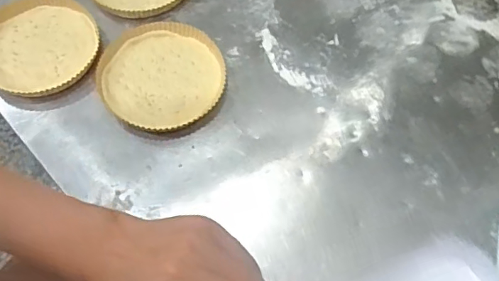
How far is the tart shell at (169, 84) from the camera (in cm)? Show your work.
Opposite edges: (95, 79), (227, 79)
Real span ≈ 15.9 cm
Apparent span = 227 − 95 = 132 px
Focal length ≈ 500 px
Depth = focal length × real span / apparent span = 500 × 15.9 / 132 = 60.2 cm
